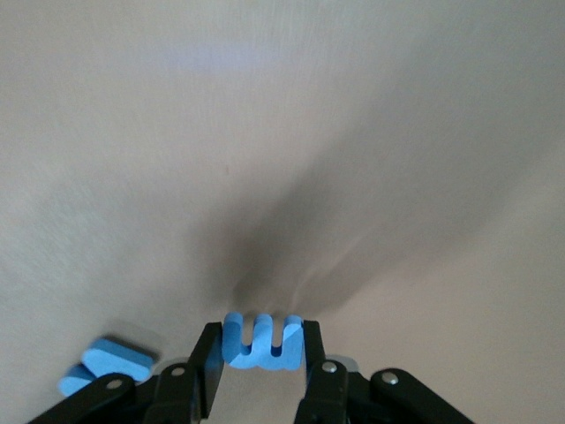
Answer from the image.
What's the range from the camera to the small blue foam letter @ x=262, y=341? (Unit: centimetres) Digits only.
15.2
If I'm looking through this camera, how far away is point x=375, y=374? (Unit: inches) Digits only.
4.4
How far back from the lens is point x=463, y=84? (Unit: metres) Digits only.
0.157
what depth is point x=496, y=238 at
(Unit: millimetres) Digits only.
183
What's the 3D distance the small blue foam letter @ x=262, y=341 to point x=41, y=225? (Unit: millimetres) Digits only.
111
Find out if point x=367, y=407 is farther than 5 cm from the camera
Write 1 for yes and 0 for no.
1
